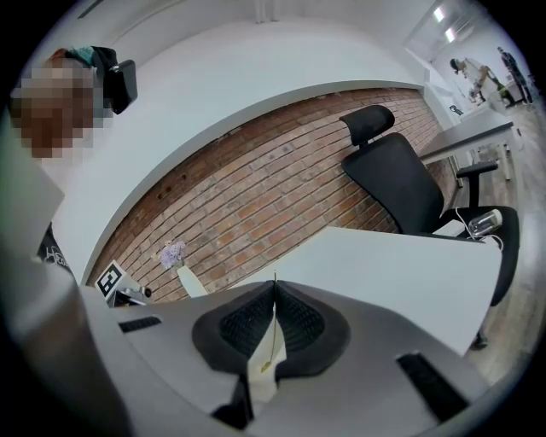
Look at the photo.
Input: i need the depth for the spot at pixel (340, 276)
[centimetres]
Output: 27.1cm.
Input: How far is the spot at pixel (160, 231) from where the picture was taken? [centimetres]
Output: 60.6cm.
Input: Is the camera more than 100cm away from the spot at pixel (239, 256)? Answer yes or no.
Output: No.
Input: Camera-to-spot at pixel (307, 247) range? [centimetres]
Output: 54.8cm.
